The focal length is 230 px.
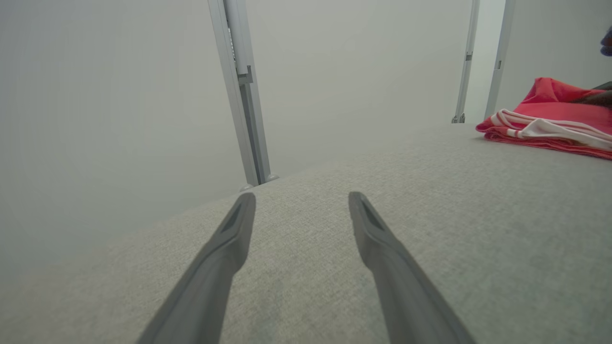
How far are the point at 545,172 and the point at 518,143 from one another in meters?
0.102

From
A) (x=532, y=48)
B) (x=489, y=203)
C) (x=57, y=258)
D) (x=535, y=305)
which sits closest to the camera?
(x=535, y=305)

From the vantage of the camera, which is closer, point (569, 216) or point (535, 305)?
point (535, 305)

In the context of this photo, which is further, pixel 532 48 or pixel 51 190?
pixel 532 48

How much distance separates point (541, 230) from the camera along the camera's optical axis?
14.4cm

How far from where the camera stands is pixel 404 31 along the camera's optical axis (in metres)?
0.730

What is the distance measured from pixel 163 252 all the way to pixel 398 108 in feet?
2.790

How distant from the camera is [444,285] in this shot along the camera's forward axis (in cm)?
11.7

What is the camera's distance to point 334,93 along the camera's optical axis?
0.653 m

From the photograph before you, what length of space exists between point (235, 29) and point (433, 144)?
1.421 ft

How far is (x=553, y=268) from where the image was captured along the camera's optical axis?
11.8cm

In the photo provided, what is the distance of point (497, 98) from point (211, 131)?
43.31 inches

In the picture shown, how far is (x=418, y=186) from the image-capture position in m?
0.217

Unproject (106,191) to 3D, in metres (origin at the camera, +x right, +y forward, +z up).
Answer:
(-0.356, 0.413, -0.015)

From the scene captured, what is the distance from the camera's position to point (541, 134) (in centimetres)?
27.7

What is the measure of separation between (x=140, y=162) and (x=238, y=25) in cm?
33.0

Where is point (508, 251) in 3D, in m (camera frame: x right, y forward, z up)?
(0.117, 0.131, -0.039)

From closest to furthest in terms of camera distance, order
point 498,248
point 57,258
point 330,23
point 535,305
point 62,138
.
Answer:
point 535,305
point 498,248
point 62,138
point 57,258
point 330,23

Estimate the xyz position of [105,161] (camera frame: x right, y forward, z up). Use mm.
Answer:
(-347, 401, 39)

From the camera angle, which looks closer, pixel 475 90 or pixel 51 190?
pixel 51 190

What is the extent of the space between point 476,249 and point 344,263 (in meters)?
0.078

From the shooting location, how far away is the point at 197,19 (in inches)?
16.55

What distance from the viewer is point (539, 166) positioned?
230 mm
